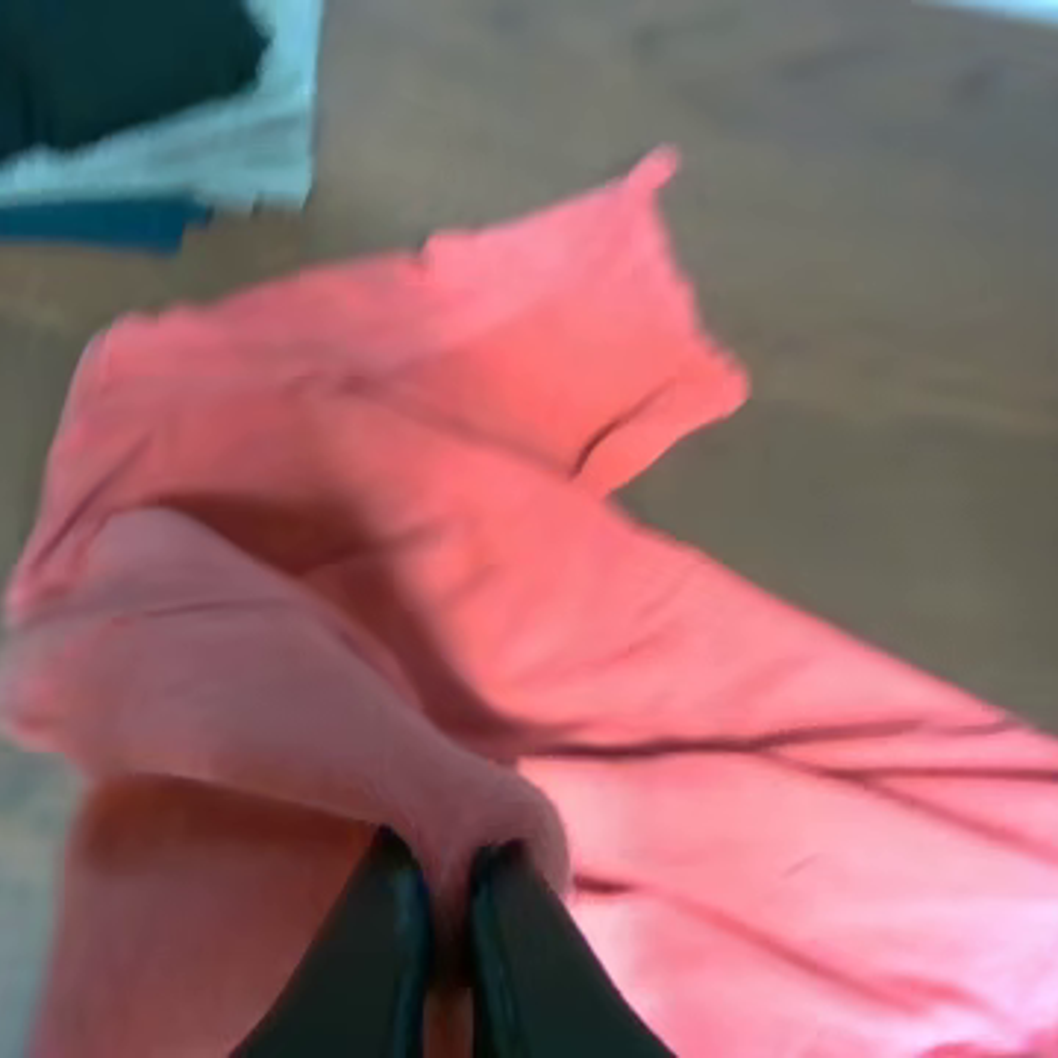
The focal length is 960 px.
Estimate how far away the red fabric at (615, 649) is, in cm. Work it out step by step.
True size: about 42.2 cm
Edges: (615, 186), (615, 977)
Size in the image = 977 - 186 = 791 px
Distance = focal length * true size / size in the image = 960 * 42.2 / 791 = 51.2 cm
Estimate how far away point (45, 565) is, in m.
0.424
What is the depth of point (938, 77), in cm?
64.7
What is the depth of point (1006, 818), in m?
0.488
